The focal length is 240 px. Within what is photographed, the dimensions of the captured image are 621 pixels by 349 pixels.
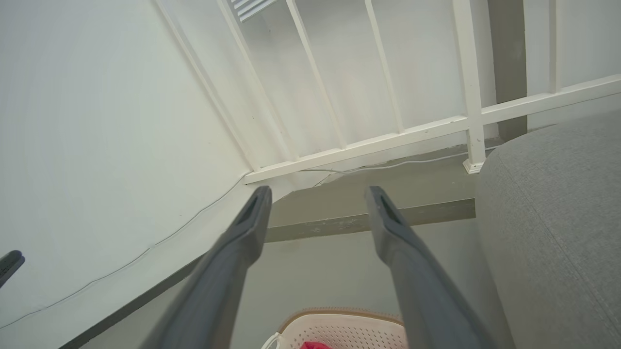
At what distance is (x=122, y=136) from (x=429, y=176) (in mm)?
1030

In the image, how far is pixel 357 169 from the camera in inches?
40.32

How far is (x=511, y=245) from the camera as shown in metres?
0.298

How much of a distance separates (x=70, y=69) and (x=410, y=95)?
1.115m

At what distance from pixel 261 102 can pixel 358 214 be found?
0.582m

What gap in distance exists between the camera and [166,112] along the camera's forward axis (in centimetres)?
80.9

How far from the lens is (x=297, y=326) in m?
0.472

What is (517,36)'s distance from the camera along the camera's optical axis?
2.195ft

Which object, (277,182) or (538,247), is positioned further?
(277,182)

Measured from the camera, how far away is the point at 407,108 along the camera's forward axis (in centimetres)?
92.4

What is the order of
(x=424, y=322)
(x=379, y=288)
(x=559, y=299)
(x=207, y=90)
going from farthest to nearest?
(x=207, y=90)
(x=379, y=288)
(x=559, y=299)
(x=424, y=322)

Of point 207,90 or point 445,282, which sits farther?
point 207,90

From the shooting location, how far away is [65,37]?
637mm

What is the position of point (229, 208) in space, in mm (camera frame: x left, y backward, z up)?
(342, -996, -145)

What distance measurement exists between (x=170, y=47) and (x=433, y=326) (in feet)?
3.242

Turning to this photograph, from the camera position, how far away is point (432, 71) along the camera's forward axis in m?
0.839

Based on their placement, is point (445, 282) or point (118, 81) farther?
point (118, 81)

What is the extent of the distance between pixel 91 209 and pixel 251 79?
0.715 metres

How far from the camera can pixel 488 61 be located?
0.784 m

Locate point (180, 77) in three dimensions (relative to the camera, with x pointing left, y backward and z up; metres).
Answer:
(0.451, -0.806, 0.335)

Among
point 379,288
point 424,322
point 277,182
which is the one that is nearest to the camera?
point 424,322

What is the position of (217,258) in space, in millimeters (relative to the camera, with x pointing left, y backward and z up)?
(28, -72, -26)

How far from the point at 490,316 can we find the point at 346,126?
30.69 inches
